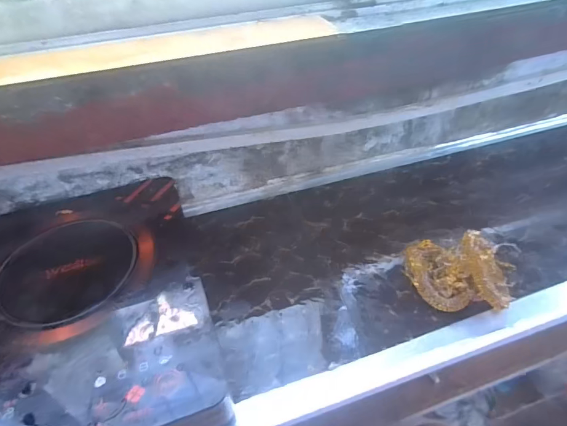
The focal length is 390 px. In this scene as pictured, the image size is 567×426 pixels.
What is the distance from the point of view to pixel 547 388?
107.7cm

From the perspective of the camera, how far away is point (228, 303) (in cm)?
54.8

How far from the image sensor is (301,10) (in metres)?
0.604

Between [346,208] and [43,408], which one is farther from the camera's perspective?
[346,208]

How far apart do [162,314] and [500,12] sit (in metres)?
0.700

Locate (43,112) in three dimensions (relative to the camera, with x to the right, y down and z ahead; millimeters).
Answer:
(-307, -129, 496)

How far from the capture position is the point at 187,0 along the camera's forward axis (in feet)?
1.740

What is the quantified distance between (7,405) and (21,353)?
2.22 inches

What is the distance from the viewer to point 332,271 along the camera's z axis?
58.6 cm

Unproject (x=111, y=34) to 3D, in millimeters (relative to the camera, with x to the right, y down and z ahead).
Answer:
(-236, -245, 531)

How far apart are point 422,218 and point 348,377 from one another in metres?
0.322

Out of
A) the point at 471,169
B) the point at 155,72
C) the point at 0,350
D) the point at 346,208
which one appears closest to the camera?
the point at 0,350

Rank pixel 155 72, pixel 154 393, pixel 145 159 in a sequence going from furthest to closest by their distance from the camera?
pixel 145 159 → pixel 155 72 → pixel 154 393

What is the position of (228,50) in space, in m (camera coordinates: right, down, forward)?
(-0.071, -0.208, 0.496)

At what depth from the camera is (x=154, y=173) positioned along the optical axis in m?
0.652

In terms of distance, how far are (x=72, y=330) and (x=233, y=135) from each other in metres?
0.358

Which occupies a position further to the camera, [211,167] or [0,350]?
[211,167]

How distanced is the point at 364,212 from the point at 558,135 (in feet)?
1.849

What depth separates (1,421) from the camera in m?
0.373

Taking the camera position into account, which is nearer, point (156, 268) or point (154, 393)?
point (154, 393)

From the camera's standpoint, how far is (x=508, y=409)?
1072 millimetres

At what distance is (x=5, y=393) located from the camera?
390 mm

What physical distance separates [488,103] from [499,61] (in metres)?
0.097
